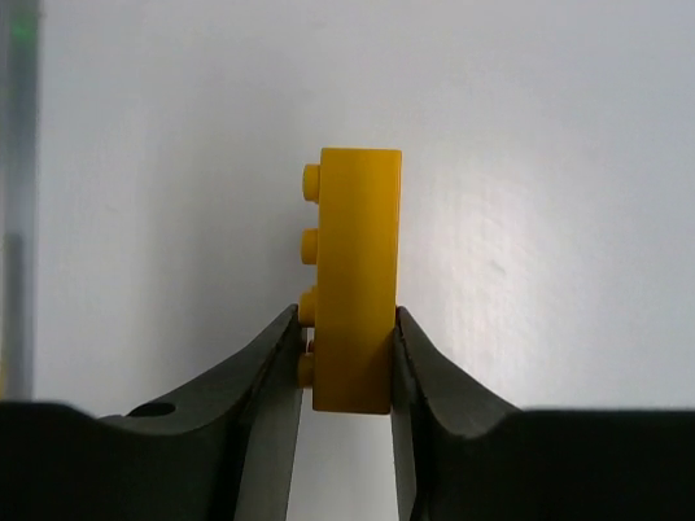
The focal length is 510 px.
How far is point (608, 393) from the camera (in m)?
0.25
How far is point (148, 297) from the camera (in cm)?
25.2
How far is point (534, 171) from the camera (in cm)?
24.8
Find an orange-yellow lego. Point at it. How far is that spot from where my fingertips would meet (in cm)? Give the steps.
Where the fingertips would meet: at (348, 318), depth: about 14.9 cm
Orange-yellow lego: at (353, 185), depth: about 12.6 cm
Forward = object depth - fingertip depth = 12.6 - 14.9 = -2.3 cm
Right of the fingertips: about 0.2 cm
Down from the fingertips: about -3.5 cm
Distance = sqrt(forward^2 + right^2 + down^2) = sqrt((-2.3)^2 + 0.2^2 + (-3.5)^2) = 4.2 cm
